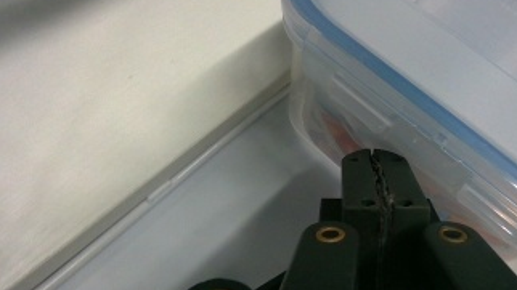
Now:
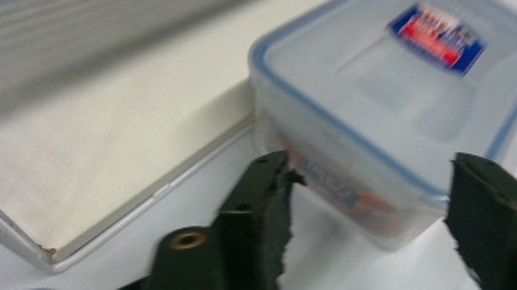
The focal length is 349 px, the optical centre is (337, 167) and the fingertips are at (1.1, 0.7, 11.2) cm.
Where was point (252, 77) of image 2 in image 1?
[289, 22]
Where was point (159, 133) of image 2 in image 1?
[154, 107]
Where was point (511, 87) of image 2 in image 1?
out of view
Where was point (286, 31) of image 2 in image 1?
out of view
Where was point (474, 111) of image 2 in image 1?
out of view
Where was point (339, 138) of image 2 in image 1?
[446, 138]
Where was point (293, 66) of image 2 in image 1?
out of view
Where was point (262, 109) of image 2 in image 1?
[302, 72]
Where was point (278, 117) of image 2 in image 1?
[332, 92]
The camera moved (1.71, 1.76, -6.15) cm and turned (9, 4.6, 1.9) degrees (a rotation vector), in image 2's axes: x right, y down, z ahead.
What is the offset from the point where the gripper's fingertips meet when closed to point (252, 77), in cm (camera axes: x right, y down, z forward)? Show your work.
In image 1: (289, 22)
Lens distortion: small
Without the rotation = (289, 22) rotated by (-9, -4.6, -1.9) degrees = (259, 83)
Shift in x = 259 - 252 = 7 px, too small to triangulate
Depth by eye ~ 15.7 cm
Right of the camera = (x - centre x) * depth / focal length = (252 - 337) * 15.7 / 349 = -3.8 cm
Down from the camera = (y - centre y) * depth / focal length = (77 - 167) * 15.7 / 349 = -4.0 cm
Offset = (right, down, depth) - fingertips = (-3.8, -4.0, 15.7) - (1.1, 0.7, 11.2) = (-4.9, -4.7, 4.5) cm
If I closed now, would that point be between the fingertips? no
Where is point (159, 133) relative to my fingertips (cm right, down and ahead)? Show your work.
In image 1: (154, 107)
Lens distortion: small
Without the rotation = (154, 107) rotated by (-9, -4.6, -1.9) degrees = (118, 168)
Shift in x = 118 - 159 = -41 px
Pixels from centre = 118 - 337 = -219 px
Depth = (focal length * move right - pixels from centre * move ahead) / shift = (349 * 1.71 - (-219) * (-6.15)) / (-41) = (596.79 - 1346.85) / (-41) = -750.06 / (-41) = 18.3 cm
Right of the camera = (x - centre x) * depth / focal length = (159 - 337) * 18.3 / 349 = -9.3 cm
Down from the camera = (y - centre y) * depth / focal length = (133 - 167) * 18.3 / 349 = -1.8 cm
Offset = (right, down, depth) - fingertips = (-9.3, -1.8, 18.3) - (1.1, 0.7, 11.2) = (-10.4, -2.5, 7.1) cm
If I closed now, would that point be between the fingertips? no
